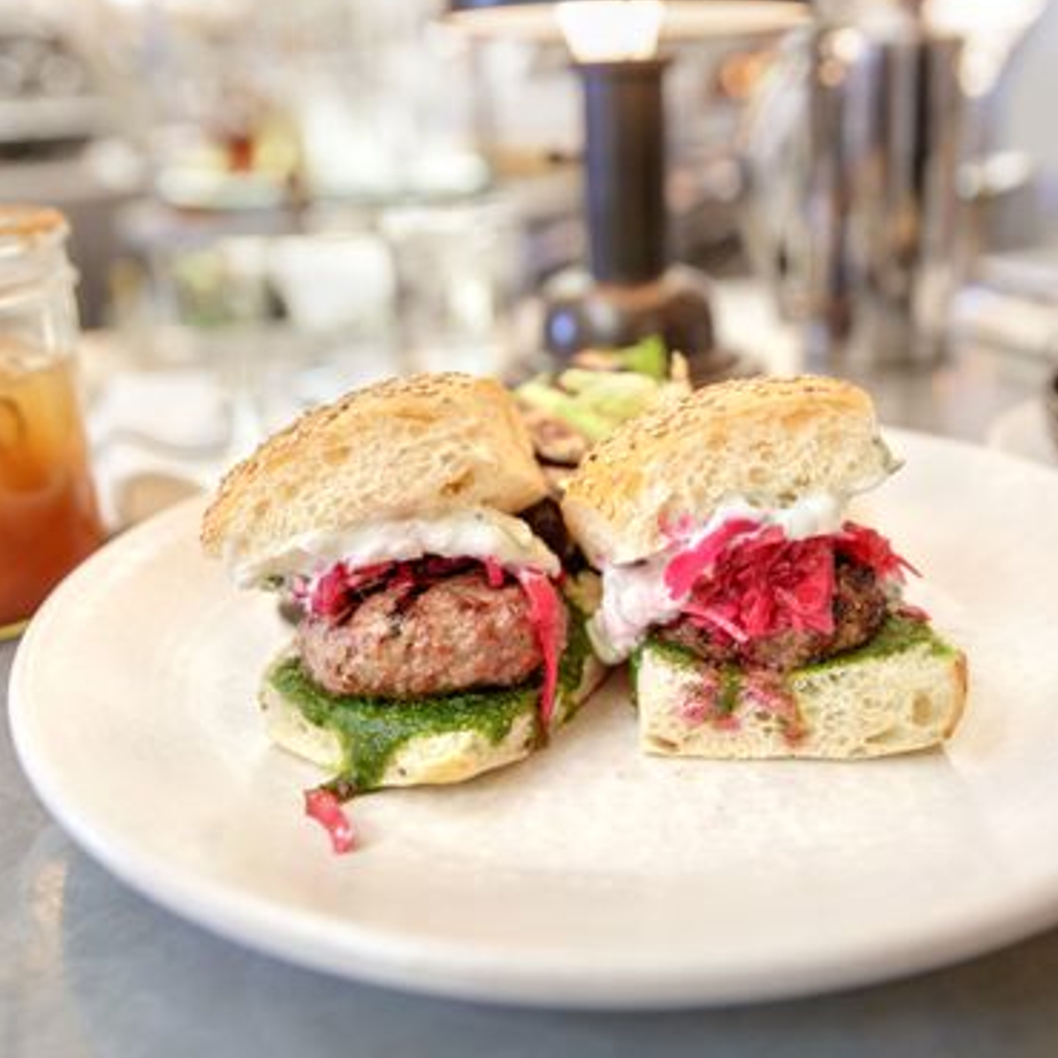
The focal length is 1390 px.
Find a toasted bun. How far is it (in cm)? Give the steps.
Position in the image: (378, 464)
Endpoints: (204, 516), (521, 424)
Size in the image = √((521 − 204)² + (516 − 424)²) = 330 px
Actual size ≈ 7.3 cm
Depth = focal length × actual size / size in the image = 1390 × 7.3 / 330 = 30.7 cm
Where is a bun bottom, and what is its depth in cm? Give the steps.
Position in the image: (421, 744)
Endpoints: (267, 736), (587, 699)
Size in the image = √((587 − 267)² + (736 − 699)²) = 322 px
Actual size ≈ 6.8 cm
Depth = focal length × actual size / size in the image = 1390 × 6.8 / 322 = 29.4 cm
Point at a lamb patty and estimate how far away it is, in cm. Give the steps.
Position in the image: (424, 641)
Endpoints: (304, 656), (533, 627)
Size in the image = √((533 − 304)² + (656 − 627)²) = 231 px
Actual size ≈ 5.0 cm
Depth = focal length × actual size / size in the image = 1390 × 5.0 / 231 = 30.1 cm
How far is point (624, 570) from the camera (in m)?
0.322
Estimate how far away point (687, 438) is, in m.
0.306
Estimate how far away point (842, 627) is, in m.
0.310
